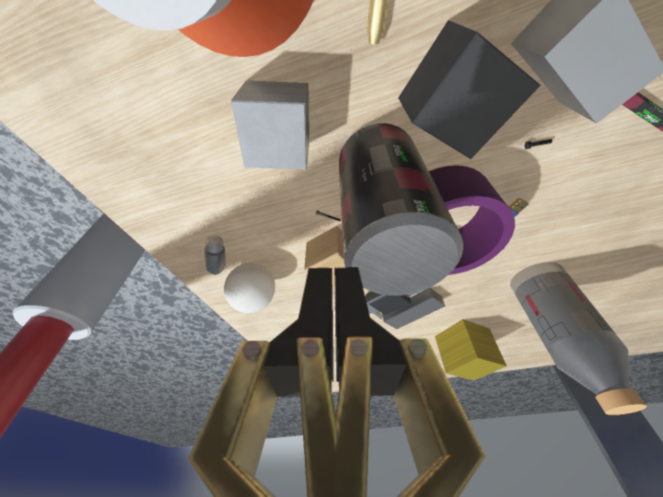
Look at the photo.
Which is closest to the camera between the can seen at <393, 213> and the cube seen at <325, 251>?

The can

Work out how far the bolt seen at <327, 215> is from the camera's viewpoint.

281 mm

Find the depth of the block seen at <273, 124>.

177 mm

Could you tell me how far apart the can seen at <393, 213> and the block seen at <273, 124> really are?

100 mm

